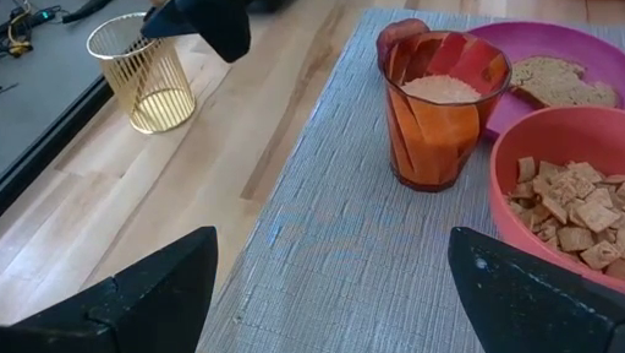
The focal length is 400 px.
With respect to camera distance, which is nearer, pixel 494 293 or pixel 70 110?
pixel 494 293

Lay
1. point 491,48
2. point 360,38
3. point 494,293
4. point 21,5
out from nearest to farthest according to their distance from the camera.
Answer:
point 494,293 < point 491,48 < point 360,38 < point 21,5

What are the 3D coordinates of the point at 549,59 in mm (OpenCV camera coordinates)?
(255, -126, 432)

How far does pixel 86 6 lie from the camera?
252.1 centimetres

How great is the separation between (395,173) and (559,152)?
0.131m

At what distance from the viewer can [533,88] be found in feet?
1.319

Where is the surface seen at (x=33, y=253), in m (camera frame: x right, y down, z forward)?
(-0.258, 0.071, 0.355)

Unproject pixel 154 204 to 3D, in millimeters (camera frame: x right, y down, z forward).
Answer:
(-153, 27, 377)

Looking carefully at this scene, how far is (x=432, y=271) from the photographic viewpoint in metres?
0.308

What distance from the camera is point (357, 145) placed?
15.71 inches

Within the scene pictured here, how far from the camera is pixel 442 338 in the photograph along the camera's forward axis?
0.908 ft

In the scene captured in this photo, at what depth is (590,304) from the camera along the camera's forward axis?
0.214 ft

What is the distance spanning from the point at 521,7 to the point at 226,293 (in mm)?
515

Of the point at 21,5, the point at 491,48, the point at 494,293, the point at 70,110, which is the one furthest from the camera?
the point at 21,5

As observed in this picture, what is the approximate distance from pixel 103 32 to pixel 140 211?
0.190 meters

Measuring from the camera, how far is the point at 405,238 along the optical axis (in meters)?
0.328

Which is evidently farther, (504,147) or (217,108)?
(217,108)

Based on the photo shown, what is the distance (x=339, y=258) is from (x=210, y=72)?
0.309 m

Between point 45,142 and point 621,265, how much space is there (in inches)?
21.08

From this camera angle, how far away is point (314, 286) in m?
0.309

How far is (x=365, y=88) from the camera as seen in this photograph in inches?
17.78

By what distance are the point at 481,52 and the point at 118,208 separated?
35.1cm

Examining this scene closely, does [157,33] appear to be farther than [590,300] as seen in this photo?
Yes
